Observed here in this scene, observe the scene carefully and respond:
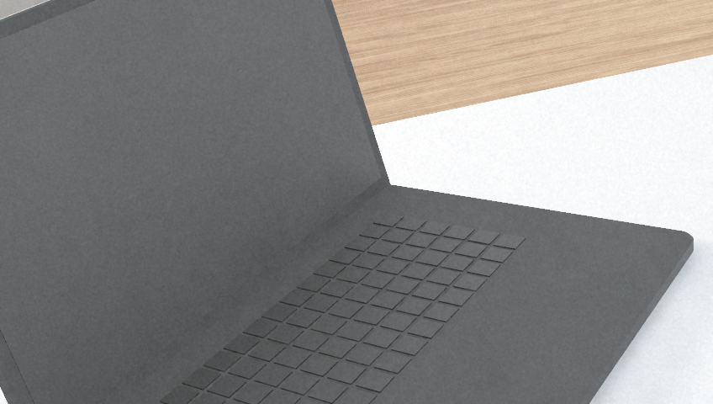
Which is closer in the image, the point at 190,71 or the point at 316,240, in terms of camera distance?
the point at 190,71

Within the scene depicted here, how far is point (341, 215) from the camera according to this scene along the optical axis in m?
0.79

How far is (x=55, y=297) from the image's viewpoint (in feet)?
1.94

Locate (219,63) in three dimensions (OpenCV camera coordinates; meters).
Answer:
(-0.088, -0.088, 0.699)

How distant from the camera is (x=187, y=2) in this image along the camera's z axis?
0.68m

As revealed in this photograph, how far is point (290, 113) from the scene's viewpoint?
2.463 ft

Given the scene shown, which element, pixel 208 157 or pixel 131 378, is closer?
pixel 131 378

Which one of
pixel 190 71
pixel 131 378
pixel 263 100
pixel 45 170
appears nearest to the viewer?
pixel 45 170

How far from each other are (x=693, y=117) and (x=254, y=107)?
0.40 meters

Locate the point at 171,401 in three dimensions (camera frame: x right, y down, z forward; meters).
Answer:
(-0.104, 0.112, 0.611)

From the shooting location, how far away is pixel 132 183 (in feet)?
2.09

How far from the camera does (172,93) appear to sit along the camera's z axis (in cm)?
66.6

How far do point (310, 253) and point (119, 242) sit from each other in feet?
0.53

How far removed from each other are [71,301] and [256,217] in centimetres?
15.7

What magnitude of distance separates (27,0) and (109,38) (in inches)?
86.10

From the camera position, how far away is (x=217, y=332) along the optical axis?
673mm

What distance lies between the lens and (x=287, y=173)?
74.5 cm
